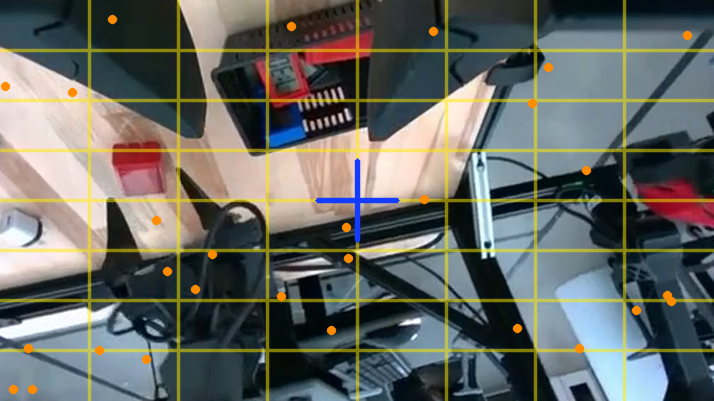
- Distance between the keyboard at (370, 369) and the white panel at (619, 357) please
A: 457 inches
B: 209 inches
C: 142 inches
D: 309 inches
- C
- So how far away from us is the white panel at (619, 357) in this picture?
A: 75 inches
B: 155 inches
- B
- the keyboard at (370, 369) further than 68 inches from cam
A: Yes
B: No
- B
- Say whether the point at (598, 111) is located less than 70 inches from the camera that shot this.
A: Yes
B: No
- B
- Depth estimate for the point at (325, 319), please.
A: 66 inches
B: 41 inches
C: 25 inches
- B
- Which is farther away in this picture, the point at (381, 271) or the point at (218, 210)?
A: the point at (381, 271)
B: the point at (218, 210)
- A
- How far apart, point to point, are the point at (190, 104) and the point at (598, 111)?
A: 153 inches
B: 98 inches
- B
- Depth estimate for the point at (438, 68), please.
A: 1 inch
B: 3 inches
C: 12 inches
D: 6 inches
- B
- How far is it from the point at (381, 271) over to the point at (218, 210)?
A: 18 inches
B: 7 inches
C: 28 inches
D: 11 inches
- D
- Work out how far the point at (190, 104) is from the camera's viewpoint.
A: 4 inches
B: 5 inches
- A
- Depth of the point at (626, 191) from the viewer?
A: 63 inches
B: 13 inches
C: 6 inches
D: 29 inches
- D
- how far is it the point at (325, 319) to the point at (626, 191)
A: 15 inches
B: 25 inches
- B
